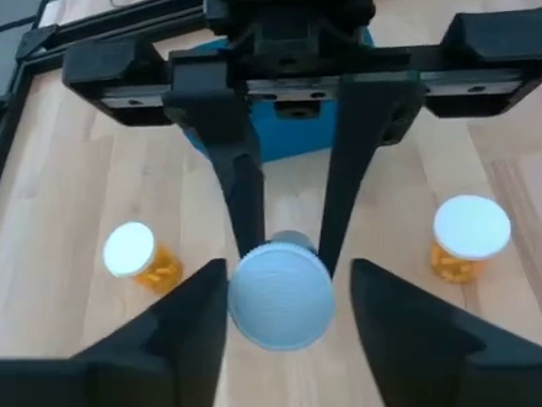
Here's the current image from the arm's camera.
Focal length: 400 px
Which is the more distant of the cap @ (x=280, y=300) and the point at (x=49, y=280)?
The point at (x=49, y=280)
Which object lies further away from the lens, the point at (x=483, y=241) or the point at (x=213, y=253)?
The point at (x=213, y=253)
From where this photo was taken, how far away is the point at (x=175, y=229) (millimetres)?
392 millimetres
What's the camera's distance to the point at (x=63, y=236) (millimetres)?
418 millimetres
